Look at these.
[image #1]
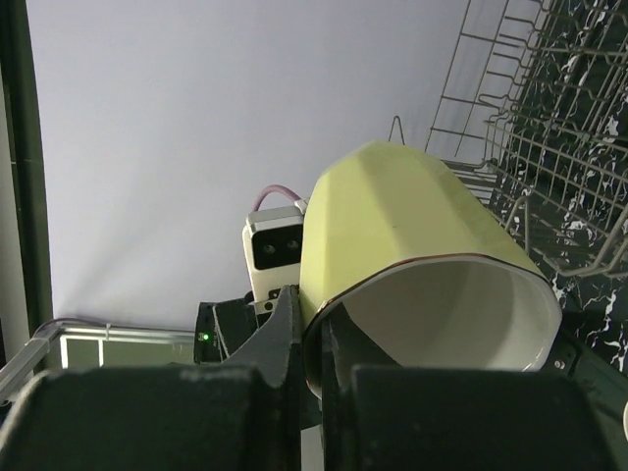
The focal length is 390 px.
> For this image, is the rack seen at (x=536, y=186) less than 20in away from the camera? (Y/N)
N
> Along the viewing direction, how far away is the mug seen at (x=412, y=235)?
4.4in
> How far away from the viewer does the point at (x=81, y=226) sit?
32.1in
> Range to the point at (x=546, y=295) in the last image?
4.7in
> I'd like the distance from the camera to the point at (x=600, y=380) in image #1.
20.5in
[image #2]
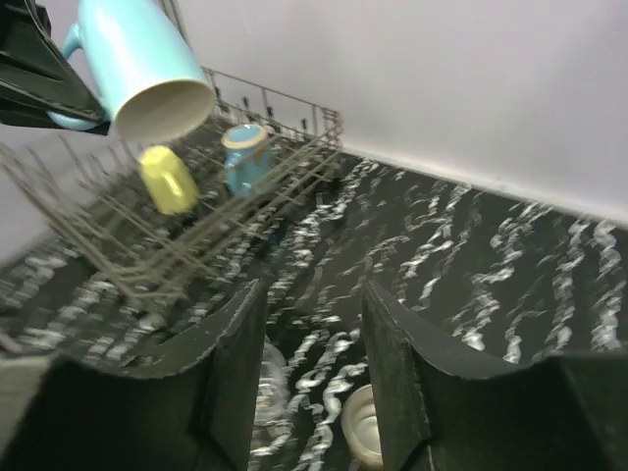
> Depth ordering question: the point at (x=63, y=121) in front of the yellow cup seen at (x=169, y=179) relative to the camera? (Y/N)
Y
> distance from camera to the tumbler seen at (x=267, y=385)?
21.1in
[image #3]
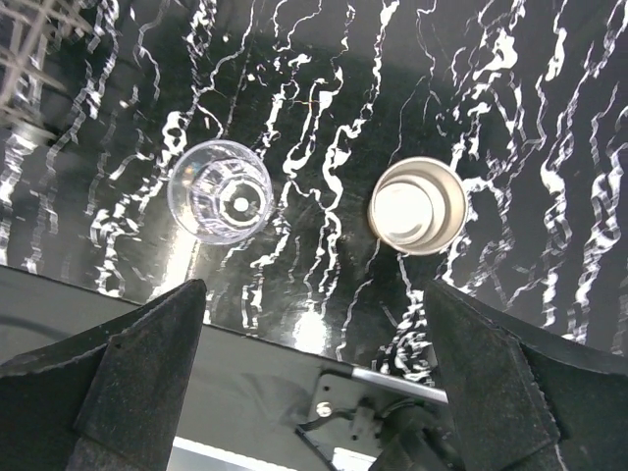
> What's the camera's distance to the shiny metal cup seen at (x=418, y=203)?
15.2in
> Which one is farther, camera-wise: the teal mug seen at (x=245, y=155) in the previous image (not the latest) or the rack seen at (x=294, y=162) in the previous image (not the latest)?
the rack
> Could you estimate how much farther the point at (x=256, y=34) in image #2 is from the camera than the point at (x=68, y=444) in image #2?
32.7in
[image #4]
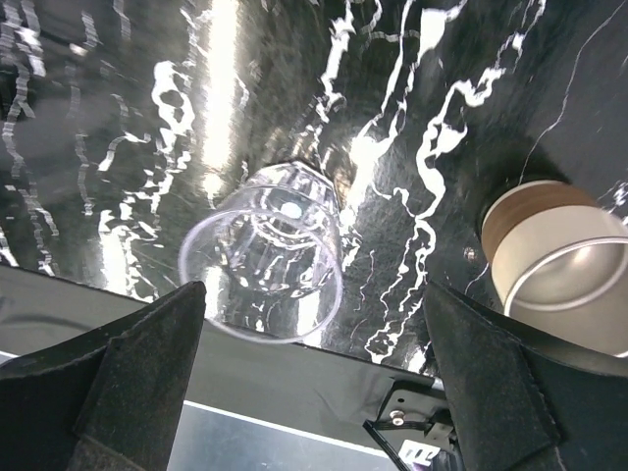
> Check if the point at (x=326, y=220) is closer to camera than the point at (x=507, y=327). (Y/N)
N
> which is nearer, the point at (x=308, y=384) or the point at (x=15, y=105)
the point at (x=15, y=105)
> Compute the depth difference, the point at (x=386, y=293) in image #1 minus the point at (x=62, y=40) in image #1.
-20.7in
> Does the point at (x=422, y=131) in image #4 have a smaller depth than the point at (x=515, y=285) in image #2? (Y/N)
Y
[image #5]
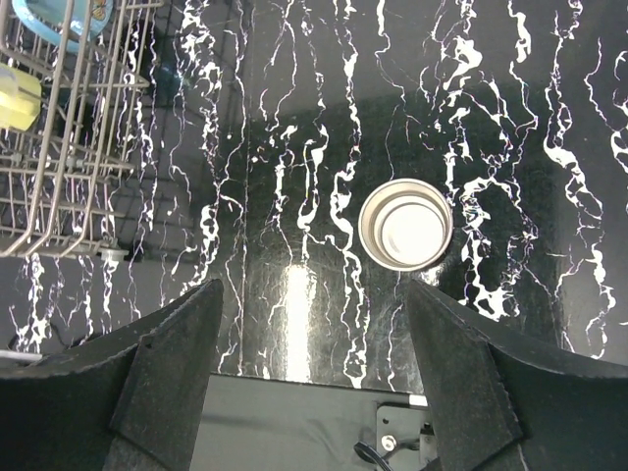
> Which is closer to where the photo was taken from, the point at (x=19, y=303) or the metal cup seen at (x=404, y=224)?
the metal cup seen at (x=404, y=224)
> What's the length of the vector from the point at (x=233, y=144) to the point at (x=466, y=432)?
17.5in
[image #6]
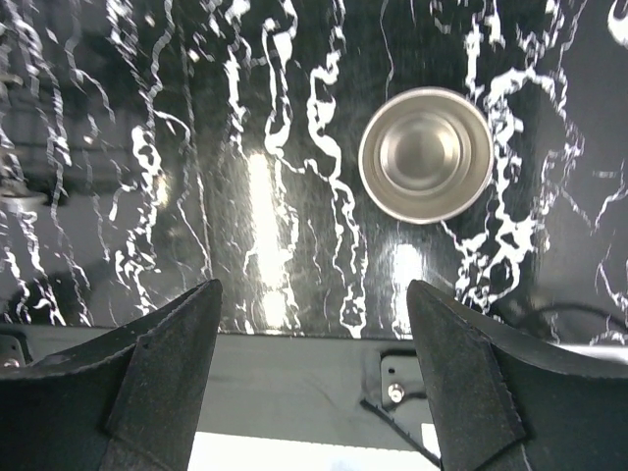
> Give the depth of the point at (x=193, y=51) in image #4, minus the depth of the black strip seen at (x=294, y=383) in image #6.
-6.0in
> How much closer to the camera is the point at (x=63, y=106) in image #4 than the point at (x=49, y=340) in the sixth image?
7.2in
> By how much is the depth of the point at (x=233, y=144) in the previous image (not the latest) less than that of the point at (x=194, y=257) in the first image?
15.3in
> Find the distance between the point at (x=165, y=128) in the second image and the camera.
12.7in
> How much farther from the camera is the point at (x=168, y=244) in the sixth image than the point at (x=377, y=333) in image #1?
8.5in
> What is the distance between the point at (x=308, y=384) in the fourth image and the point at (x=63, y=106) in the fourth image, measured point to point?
11.7in
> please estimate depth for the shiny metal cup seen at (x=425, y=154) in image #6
11.9in
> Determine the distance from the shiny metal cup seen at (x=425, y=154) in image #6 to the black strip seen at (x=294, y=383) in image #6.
9.7in
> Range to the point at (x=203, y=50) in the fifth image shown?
19.9in
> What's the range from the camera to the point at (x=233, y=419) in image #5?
17.4in
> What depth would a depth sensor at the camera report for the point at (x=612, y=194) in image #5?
13.7in
